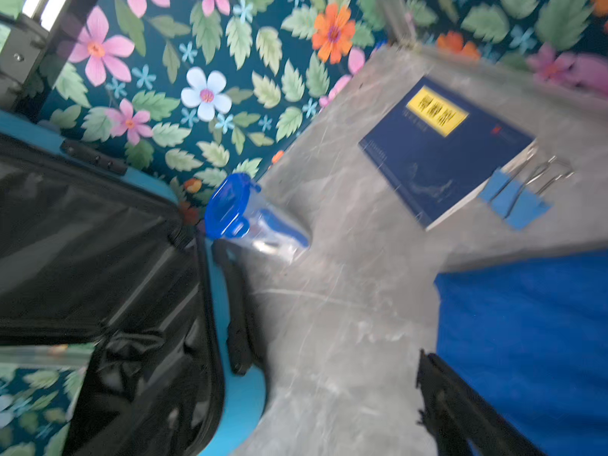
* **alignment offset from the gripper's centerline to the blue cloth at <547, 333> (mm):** right 195, down 78
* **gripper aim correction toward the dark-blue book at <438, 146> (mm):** right 168, up 23
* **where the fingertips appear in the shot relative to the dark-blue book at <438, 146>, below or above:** below
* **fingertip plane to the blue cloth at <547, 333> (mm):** 79
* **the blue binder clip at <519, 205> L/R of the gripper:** right
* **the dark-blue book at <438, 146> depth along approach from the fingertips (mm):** 254
